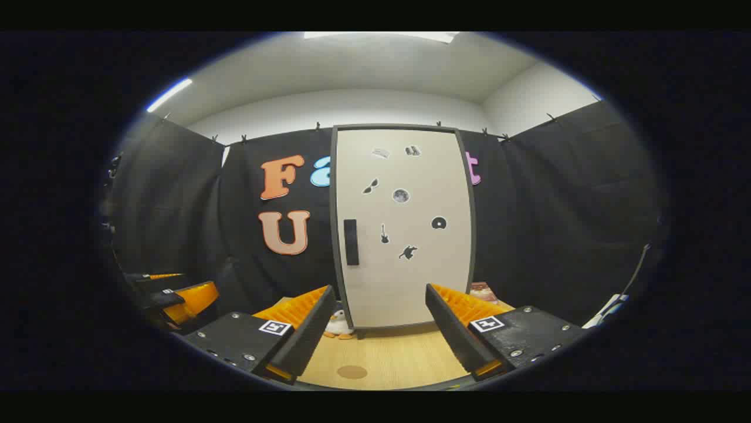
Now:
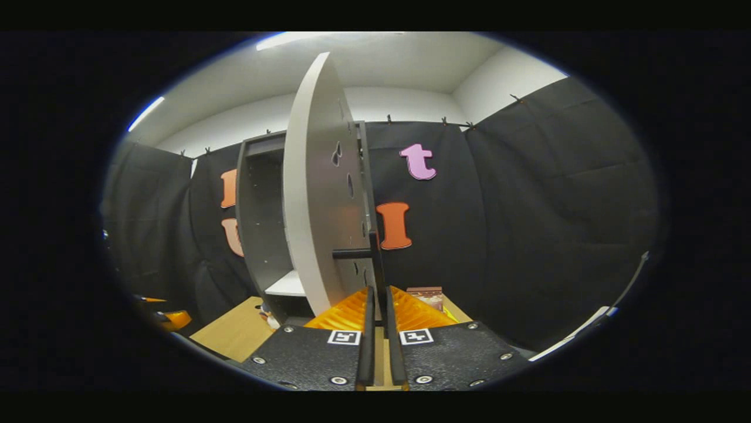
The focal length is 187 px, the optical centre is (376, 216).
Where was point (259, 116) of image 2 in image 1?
[303, 109]
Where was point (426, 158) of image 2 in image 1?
[473, 166]
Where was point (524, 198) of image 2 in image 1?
[549, 204]
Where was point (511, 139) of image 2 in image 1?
[541, 154]
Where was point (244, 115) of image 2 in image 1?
[287, 110]
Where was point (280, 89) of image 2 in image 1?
[323, 84]
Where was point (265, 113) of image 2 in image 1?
[309, 106]
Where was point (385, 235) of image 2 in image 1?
hidden
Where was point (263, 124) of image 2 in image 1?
[308, 121]
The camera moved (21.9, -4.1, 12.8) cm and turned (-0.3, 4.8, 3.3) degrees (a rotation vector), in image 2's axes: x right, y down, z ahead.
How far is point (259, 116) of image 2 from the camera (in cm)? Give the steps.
Match in image 1: (303, 109)
Lens distortion: too large to triangulate
Depth by eye ≈ 131.2 cm
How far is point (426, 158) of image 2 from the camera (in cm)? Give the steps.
Match in image 1: (473, 166)
Lens distortion: too large to triangulate
Depth by eye ≈ 93.5 cm
